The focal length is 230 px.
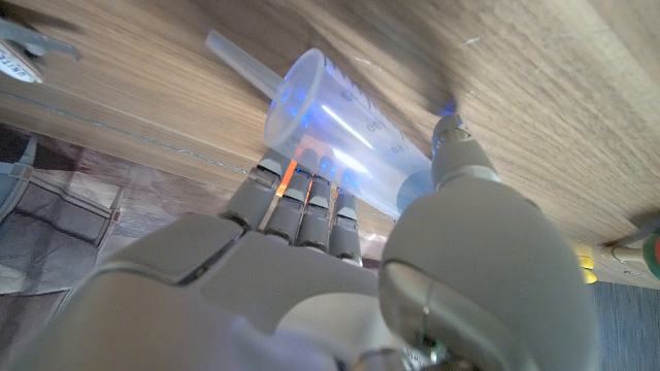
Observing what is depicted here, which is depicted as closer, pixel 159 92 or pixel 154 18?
pixel 154 18

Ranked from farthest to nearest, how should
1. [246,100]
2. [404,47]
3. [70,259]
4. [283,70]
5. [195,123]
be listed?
[70,259] → [195,123] → [246,100] → [283,70] → [404,47]

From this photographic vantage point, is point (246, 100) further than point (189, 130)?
No

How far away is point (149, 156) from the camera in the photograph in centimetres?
43.0

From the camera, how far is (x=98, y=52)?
15.4 cm

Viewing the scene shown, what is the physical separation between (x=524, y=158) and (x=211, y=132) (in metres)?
0.281

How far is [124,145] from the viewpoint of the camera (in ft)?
1.294

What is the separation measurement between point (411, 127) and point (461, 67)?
0.175 feet

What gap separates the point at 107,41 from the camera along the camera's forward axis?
141mm

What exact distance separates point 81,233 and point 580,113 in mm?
761

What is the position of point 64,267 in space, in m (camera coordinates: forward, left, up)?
(0.466, 0.548, -0.139)

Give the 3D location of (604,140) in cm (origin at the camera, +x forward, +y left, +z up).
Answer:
(12.5, -14.8, 2.7)

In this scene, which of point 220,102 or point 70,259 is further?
point 70,259

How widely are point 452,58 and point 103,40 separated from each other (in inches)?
7.95

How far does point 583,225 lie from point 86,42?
475mm

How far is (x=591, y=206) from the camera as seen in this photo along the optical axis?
0.685 ft

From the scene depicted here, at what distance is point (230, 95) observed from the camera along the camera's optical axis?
16.8 centimetres

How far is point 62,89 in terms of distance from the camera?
22.9cm

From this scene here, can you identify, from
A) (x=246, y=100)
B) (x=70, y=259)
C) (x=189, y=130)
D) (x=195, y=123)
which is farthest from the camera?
(x=70, y=259)

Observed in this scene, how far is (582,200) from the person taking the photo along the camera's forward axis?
0.201 metres

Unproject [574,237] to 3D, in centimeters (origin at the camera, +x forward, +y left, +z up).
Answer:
(31.2, -32.9, -5.5)

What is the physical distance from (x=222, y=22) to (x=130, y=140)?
0.357 metres

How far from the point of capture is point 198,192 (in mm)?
573
